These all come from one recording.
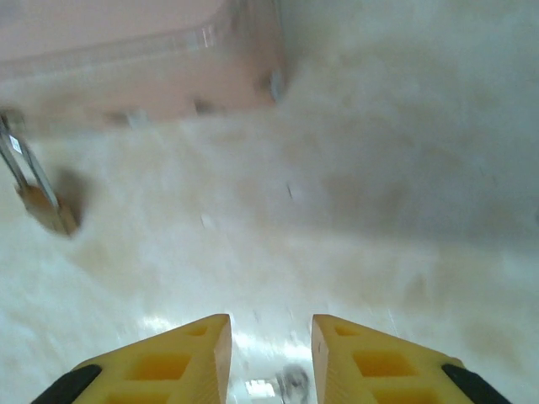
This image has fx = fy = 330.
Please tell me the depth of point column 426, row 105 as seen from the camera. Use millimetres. Looks like 161 mm.
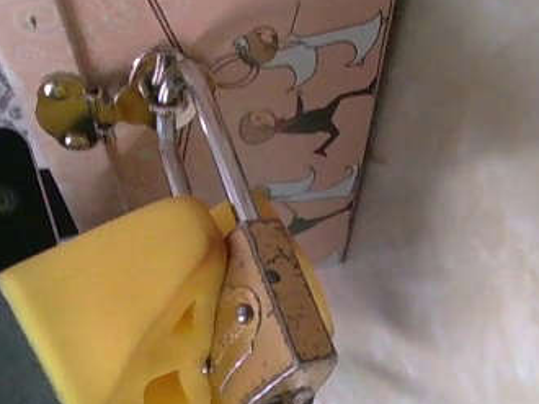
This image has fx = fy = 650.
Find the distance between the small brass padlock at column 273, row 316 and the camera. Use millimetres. That's 101 mm.
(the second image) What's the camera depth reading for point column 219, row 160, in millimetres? Roughly 113 mm from the viewpoint.
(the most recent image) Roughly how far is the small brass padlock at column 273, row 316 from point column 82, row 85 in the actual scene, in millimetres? Around 60 mm, point to point.
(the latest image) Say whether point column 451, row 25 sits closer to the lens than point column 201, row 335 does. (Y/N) N
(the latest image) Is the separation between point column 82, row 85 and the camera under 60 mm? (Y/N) N
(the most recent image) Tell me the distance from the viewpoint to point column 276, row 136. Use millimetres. Roughly 167 mm.
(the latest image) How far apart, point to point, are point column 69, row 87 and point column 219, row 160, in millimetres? That's roughly 35 mm.
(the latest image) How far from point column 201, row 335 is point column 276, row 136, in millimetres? Roughly 72 mm.
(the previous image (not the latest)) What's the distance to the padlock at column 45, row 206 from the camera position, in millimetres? Depth: 175 mm.
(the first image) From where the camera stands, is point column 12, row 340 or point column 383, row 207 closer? Point column 383, row 207 is nearer.
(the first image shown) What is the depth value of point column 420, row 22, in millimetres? Close to 160 mm.
